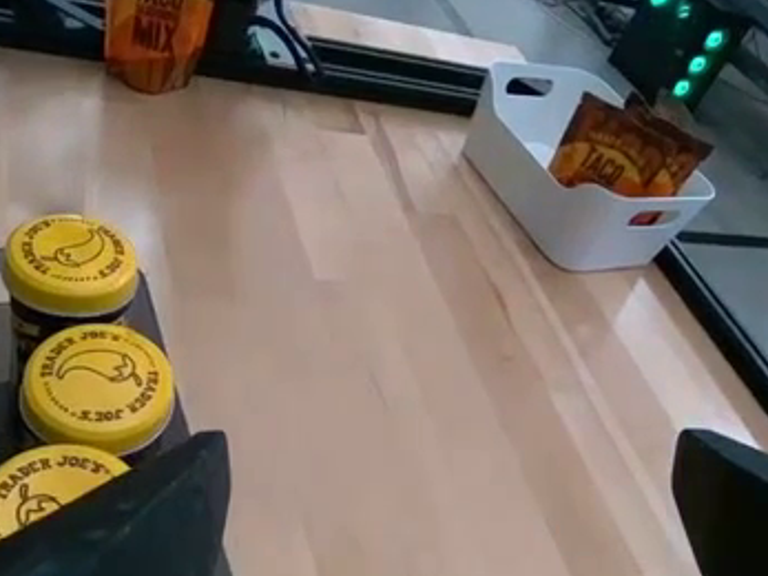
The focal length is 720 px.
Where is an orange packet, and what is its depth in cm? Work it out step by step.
Position in the image: (140, 21)
Endpoints: (107, 23), (209, 23)
Apparent size = 209 − 107 = 102 px
Real size ≈ 7.6 cm
Distance from the camera = focal length × real size ÷ apparent size = 720 × 7.6 ÷ 102 = 53.6 cm
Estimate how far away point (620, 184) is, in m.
0.56
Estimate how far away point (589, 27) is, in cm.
431.6
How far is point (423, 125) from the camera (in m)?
0.69
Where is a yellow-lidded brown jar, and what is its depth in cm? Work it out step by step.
Position in the image: (100, 384)
Endpoints: (26, 372), (173, 403)
Apparent size = √((173 − 26)² + (403 − 372)²) = 150 px
Real size ≈ 4.8 cm
Distance from the camera = focal length × real size ÷ apparent size = 720 × 4.8 ÷ 150 = 23.0 cm
